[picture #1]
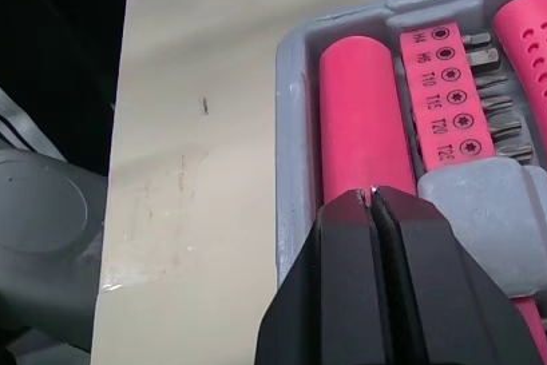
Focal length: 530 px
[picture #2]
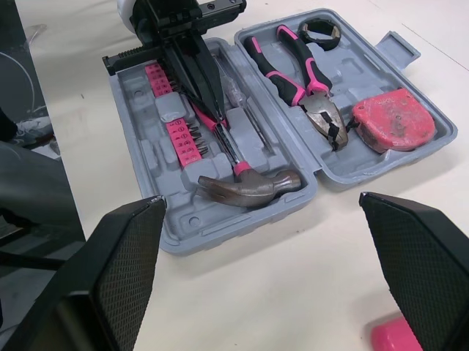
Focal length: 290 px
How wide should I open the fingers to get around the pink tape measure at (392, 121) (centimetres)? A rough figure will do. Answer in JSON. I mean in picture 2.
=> {"result_cm": 6}
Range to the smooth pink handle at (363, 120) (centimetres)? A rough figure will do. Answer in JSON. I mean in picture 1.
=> {"result_cm": 13}
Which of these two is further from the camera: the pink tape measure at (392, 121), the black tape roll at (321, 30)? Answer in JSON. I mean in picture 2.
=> {"result": "black tape roll"}
